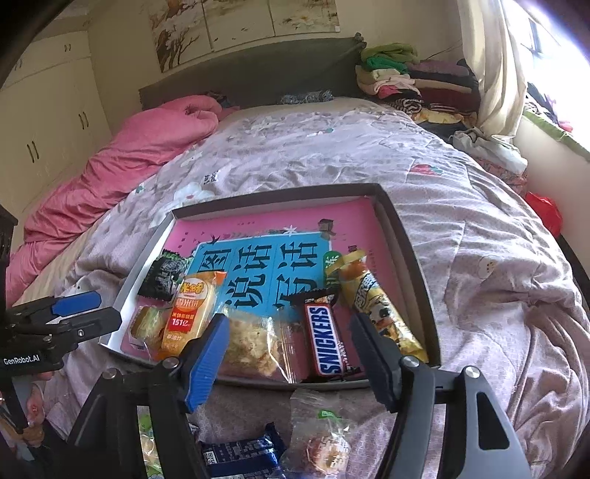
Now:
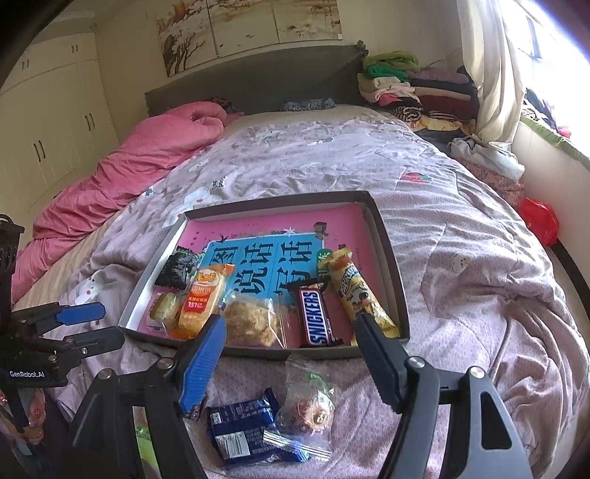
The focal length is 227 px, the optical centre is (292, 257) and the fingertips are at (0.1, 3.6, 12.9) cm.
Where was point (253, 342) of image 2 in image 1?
[250, 371]
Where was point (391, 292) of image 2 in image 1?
[412, 304]
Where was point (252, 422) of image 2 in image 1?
[252, 465]
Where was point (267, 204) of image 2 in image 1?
[264, 199]
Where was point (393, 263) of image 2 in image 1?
[415, 268]
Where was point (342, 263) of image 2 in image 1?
[356, 271]
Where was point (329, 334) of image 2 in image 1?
[343, 362]
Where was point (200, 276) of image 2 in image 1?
[185, 287]
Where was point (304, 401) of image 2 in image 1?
[314, 444]
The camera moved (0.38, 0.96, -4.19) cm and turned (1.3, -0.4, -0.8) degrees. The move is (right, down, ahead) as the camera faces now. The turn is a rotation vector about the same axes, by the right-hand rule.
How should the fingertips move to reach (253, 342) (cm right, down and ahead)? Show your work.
Same point in image 1: (250, 371)
Lens distortion: too large to triangulate
Depth ≈ 18.1 cm
Right of the camera ≈ -3.3 cm
Down from the camera ≈ 7.2 cm
From the fingertips = (right, down, depth) − fingertips = (-3.3, 7.2, 18.1) − (0.1, 3.6, 12.9) = (-3.4, 3.6, 5.2) cm
Is that point where the fingertips would close? no
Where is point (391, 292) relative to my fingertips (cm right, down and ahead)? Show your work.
Same point in image 1: (412, 304)
Lens distortion: too large to triangulate
Depth ≈ 20.1 cm
Right of the camera ≈ 9.4 cm
Down from the camera ≈ 3.4 cm
From the fingertips = (right, down, depth) − fingertips = (9.4, 3.4, 20.1) − (0.1, 3.6, 12.9) = (9.3, -0.2, 7.2) cm
Is that point where the fingertips would close? no
